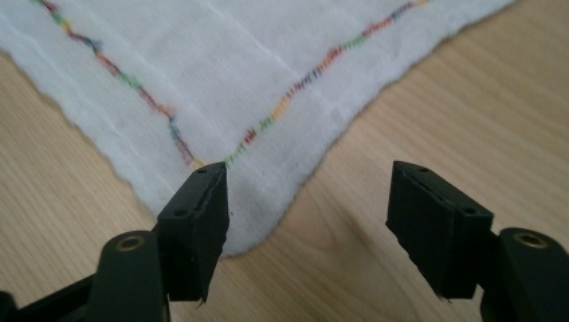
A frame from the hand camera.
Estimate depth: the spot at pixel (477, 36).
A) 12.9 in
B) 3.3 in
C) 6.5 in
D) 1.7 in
C
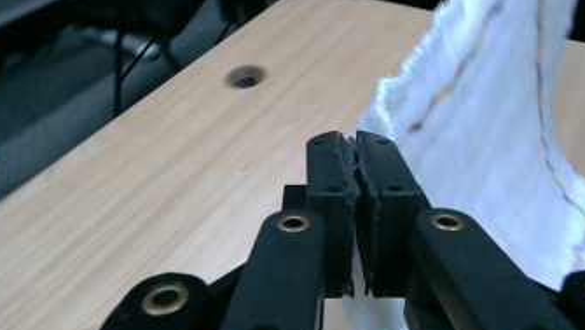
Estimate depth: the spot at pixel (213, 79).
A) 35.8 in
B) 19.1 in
B
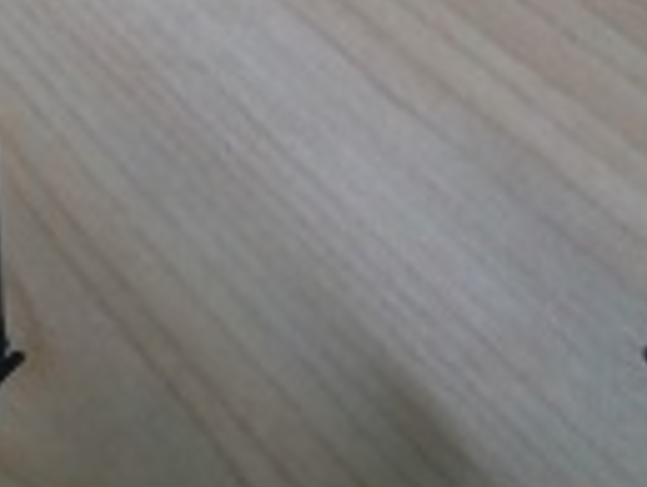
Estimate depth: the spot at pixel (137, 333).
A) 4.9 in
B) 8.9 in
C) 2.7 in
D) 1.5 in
A
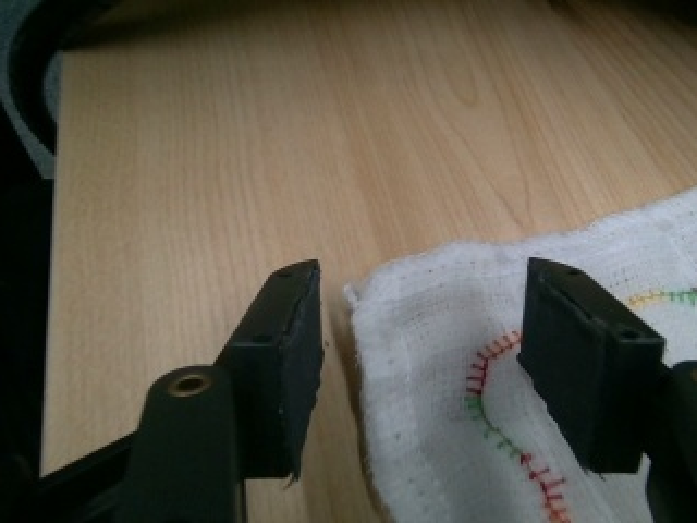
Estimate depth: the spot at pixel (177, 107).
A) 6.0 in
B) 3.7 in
A
